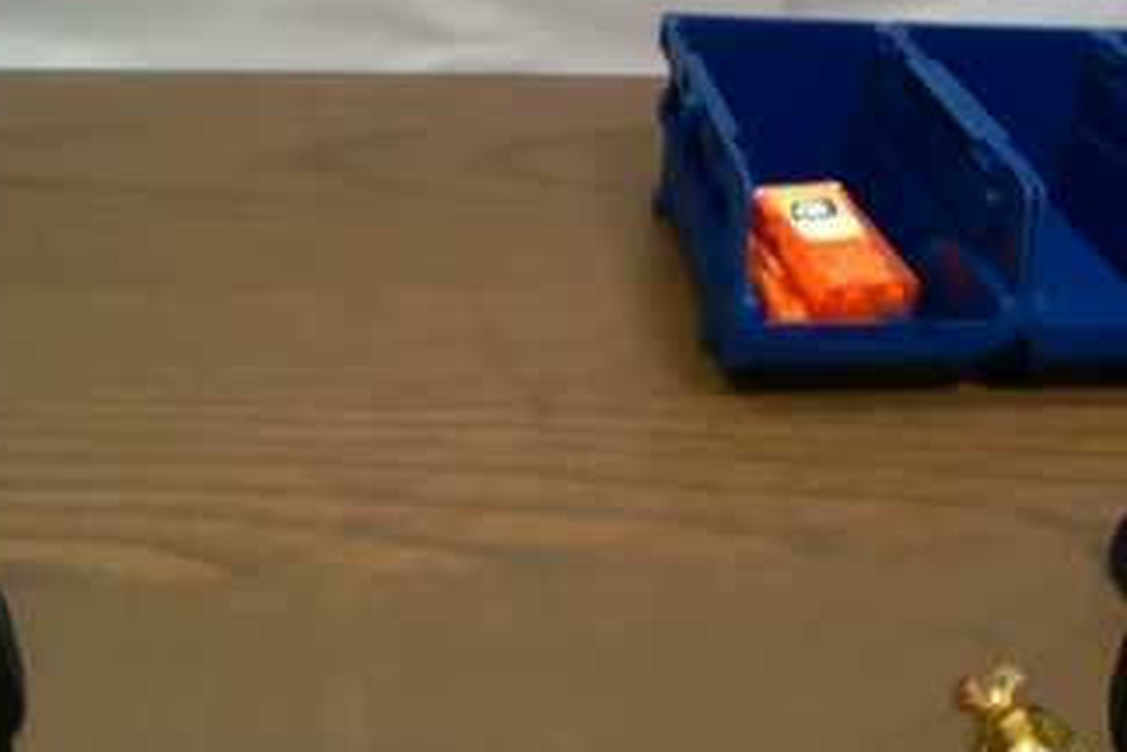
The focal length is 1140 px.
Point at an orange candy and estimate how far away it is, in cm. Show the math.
Location: (834, 264)
Opposite edges: (750, 251), (890, 251)
Size in the image = 890 − 750 = 140 px
Real size ≈ 4.8 cm
Distance = focal length × real size ÷ size in the image = 1140 × 4.8 ÷ 140 = 39.1 cm
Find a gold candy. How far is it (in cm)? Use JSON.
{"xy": [1030, 746], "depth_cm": 27.5}
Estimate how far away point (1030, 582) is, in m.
0.331
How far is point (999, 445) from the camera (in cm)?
38.1
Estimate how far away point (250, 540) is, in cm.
32.9
